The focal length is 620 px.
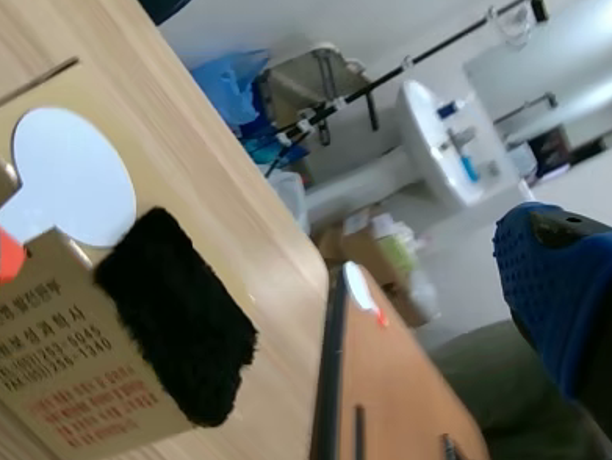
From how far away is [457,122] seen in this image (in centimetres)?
250.3

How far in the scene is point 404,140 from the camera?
2279 mm

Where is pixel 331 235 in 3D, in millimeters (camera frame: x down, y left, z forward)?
(19, -96, 2370)

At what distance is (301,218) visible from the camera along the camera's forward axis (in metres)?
2.204

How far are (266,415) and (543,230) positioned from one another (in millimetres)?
459

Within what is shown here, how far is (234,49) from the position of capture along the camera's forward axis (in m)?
2.036

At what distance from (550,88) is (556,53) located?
0.147 meters

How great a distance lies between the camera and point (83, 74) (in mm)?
313

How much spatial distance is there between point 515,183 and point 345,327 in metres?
1.877

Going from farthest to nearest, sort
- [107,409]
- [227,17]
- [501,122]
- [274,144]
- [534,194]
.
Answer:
1. [501,122]
2. [534,194]
3. [274,144]
4. [227,17]
5. [107,409]

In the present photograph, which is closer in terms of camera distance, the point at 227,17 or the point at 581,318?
the point at 581,318

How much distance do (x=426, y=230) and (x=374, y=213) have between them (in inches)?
9.30

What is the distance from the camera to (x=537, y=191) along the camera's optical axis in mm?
2424

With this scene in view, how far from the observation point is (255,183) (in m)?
0.703

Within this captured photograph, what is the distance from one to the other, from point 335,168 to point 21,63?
2189 millimetres

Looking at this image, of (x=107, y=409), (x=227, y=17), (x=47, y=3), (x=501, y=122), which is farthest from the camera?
(x=501, y=122)

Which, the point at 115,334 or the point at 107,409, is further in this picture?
the point at 107,409

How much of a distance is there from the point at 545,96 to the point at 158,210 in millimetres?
2543

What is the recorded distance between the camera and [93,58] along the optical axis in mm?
518

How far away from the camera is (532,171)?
2.453 metres

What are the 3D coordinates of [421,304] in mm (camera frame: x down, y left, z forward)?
(276, -432, 2306)

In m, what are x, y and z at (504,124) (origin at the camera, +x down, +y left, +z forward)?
(-0.459, -0.859, 2.632)

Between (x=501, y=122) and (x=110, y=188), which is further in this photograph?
(x=501, y=122)
